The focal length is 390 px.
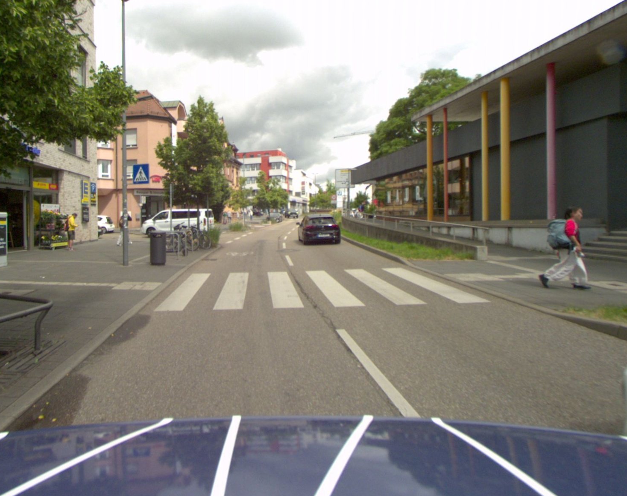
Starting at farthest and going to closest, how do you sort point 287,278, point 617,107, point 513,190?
point 513,190
point 617,107
point 287,278

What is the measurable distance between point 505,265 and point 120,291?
1040 cm

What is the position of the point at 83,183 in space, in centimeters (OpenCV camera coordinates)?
(-1187, -325, 1792)

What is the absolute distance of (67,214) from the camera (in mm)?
16394

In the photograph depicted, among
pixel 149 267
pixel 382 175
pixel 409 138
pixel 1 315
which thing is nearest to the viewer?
pixel 1 315

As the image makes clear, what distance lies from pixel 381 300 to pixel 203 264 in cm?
703

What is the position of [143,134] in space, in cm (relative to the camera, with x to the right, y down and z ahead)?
(-1510, -995, 3149)

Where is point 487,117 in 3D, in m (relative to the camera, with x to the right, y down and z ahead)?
(6.88, -5.40, 17.43)

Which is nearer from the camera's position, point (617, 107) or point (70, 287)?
point (70, 287)

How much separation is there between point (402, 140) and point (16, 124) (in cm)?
4801

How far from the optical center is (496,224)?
18567 mm

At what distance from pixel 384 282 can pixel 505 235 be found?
8.16m

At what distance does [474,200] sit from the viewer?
19866 millimetres

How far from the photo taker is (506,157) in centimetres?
1585

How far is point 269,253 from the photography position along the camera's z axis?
16744 mm

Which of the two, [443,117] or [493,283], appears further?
[443,117]

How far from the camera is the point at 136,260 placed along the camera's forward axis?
12930 mm

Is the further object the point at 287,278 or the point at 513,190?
the point at 513,190

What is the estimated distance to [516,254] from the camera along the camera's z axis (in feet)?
48.6

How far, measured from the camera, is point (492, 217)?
61.7 ft

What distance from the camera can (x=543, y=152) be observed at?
1575 centimetres

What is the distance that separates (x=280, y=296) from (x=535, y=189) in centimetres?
1232

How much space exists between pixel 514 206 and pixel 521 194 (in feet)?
2.11
